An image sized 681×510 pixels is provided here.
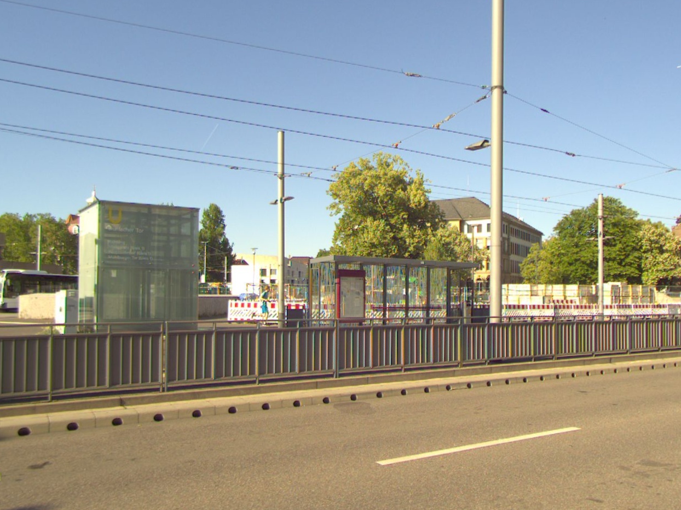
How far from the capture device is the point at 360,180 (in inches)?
2950

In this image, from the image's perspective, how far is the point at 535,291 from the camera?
1559 inches

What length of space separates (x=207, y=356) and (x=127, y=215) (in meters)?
11.4

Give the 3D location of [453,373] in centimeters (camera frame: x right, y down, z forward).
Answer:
(214, 215, 1015)

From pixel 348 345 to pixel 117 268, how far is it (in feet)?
36.5

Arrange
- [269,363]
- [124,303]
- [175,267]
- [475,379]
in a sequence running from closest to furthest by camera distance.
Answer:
[269,363] → [475,379] → [124,303] → [175,267]

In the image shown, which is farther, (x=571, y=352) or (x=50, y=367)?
(x=571, y=352)

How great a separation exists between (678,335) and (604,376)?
5.64 m

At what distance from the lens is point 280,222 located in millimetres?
20220

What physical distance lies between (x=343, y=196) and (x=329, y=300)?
46.3 metres

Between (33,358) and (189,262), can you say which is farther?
(189,262)

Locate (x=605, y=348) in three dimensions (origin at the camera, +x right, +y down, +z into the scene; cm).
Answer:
(658, 224, 1345)

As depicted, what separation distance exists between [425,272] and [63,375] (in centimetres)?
1882

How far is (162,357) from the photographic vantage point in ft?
24.6

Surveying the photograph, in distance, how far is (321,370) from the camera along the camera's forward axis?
9.04 metres

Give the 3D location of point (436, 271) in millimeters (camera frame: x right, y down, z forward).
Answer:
(4373, 727, 24661)

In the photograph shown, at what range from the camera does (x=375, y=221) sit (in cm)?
7055

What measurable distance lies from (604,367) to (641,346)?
9.77 ft

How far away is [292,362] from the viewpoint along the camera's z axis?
8.58m

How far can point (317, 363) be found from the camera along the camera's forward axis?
8.76 metres

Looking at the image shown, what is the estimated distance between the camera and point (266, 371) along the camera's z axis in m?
8.43

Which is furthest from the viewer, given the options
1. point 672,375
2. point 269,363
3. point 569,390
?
point 672,375
